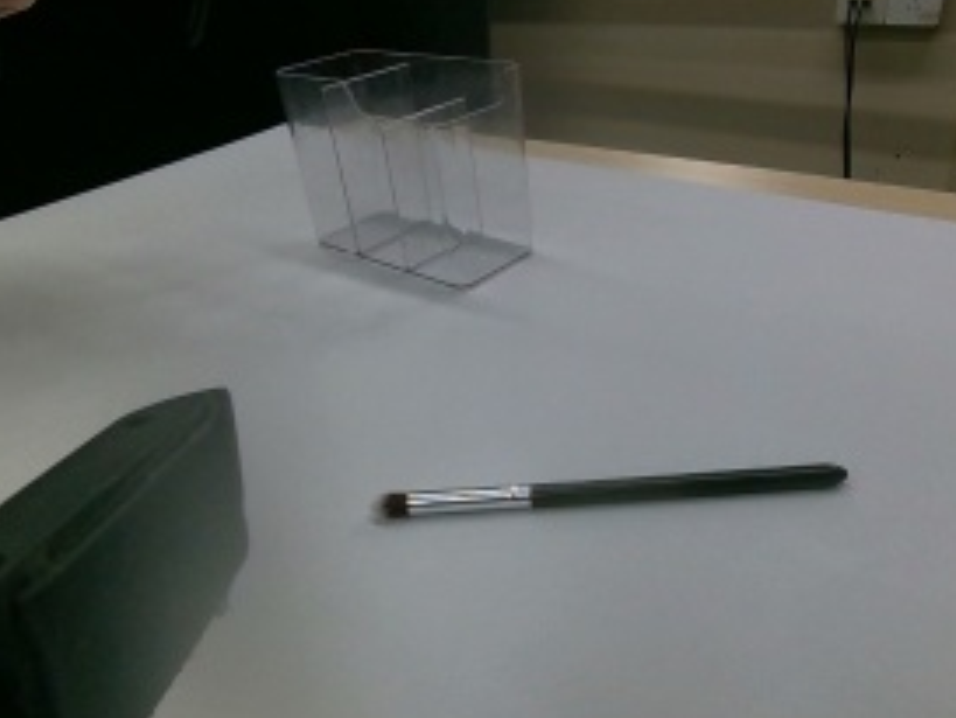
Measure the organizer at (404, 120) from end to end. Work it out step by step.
True size ≈ 12.3 cm
Edge pixels: (396, 54), (414, 271)
Size in the image = √((414 - 396)² + (271 - 54)²) = 218 px
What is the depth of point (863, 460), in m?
0.255
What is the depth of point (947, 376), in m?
0.290
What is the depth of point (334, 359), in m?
0.340
